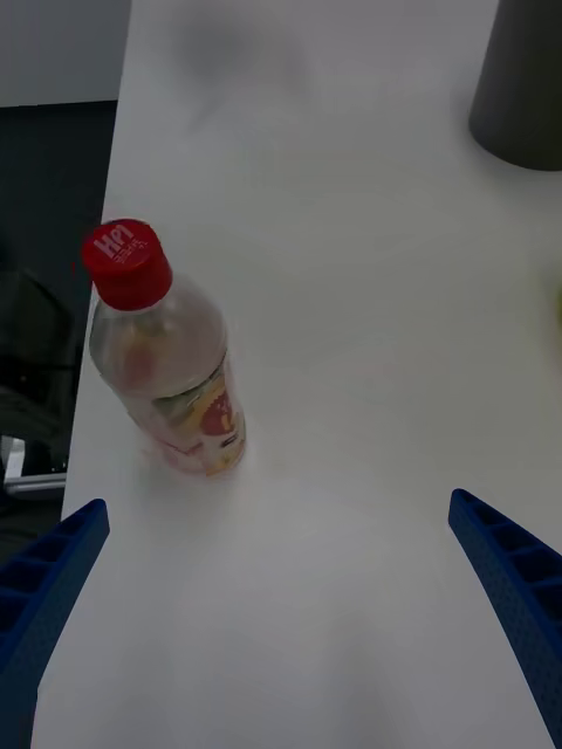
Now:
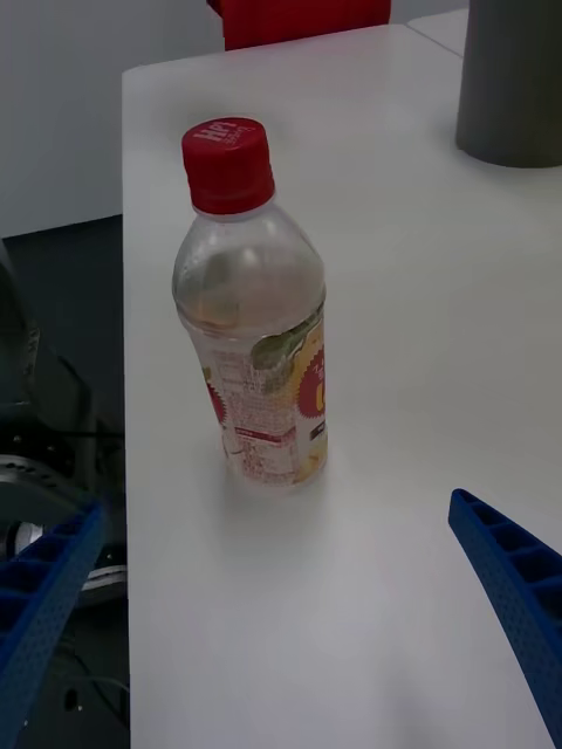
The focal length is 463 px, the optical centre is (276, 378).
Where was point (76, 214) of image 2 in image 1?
[93, 91]
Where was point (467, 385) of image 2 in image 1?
[388, 404]
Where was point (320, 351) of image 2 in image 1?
[220, 396]
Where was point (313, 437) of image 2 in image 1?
[223, 445]
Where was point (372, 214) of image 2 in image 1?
[360, 197]
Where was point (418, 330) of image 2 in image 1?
[362, 339]
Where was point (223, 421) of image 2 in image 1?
[143, 427]
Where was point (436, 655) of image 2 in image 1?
[284, 634]
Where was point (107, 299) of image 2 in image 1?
hidden
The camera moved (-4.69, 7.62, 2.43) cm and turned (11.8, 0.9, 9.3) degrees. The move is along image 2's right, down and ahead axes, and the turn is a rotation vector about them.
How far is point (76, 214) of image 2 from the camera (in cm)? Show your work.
In image 1: (93, 91)
Lens distortion: too large to triangulate
Estimated depth ≈ 184.4 cm
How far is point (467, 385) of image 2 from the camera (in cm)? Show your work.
In image 1: (388, 404)
Lens distortion: small
Without the rotation = (388, 404) rotated by (-11.8, -0.9, -9.3) degrees = (394, 483)
Disparity in y = 483 - 385 = 98 px
Pixels from centre = 483 - 378 = 105 px
Depth = (focal length * move down - pixels from centre * move ahead) / disparity = (463 * 7.62 - 105 * 2.43) / 98 = (3528.06 - 255.15) / 98 = 3272.91 / 98 = 33.4 cm
